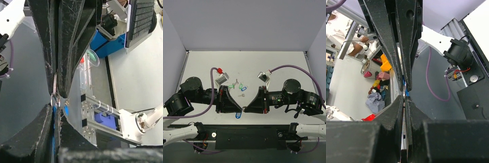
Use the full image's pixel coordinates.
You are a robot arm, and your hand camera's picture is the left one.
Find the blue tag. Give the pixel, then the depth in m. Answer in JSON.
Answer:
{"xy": [53, 116], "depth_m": 0.120}

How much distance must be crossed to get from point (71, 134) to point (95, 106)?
0.817m

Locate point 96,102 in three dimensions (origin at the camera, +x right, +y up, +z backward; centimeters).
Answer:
(6.5, -9.7, -89.3)

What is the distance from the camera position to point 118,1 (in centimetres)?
77.1

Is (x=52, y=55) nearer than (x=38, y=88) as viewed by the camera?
Yes

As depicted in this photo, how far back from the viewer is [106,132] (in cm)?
86.3

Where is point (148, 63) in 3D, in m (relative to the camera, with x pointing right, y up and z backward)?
(0.828, 0.222, -2.556)

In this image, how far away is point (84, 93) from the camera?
0.875 meters

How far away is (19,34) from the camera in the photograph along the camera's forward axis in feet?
2.449

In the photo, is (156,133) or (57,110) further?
(156,133)

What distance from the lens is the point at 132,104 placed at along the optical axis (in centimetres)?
249.2

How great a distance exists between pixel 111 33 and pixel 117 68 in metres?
1.361

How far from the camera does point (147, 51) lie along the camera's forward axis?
2625 mm

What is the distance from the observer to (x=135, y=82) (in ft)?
8.449

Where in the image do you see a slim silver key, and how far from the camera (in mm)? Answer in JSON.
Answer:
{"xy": [55, 86], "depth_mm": 145}

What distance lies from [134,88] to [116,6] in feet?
6.180

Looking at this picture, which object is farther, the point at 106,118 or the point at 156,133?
the point at 156,133

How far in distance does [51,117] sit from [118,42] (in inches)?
103.54

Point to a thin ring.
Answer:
(57, 100)

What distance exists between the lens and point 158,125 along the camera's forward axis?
7.193ft
